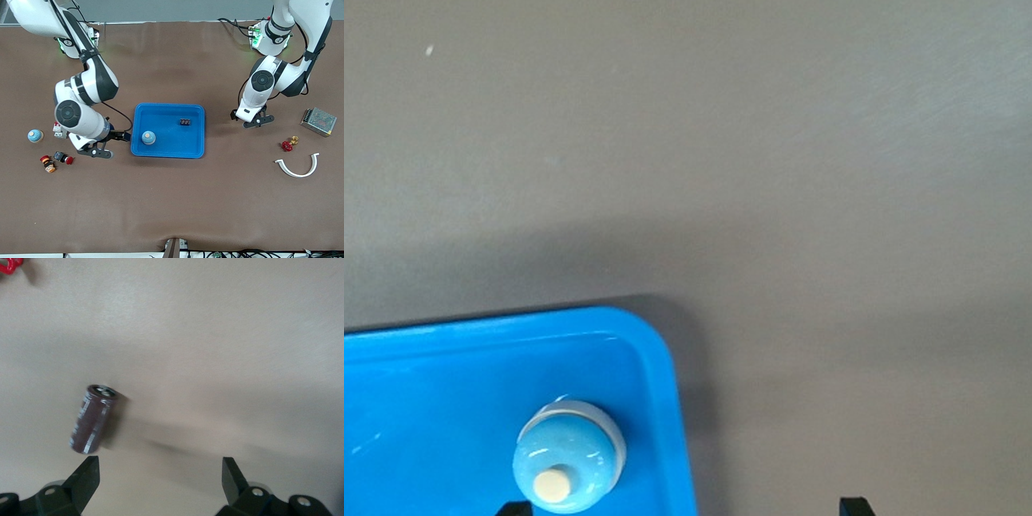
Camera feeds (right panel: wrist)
The side of the gripper that the tray at pixel (x=425, y=399) is on is the left.
The tray at pixel (x=425, y=399) lies ahead of the gripper tips, along the gripper axis, by 15.7 cm.
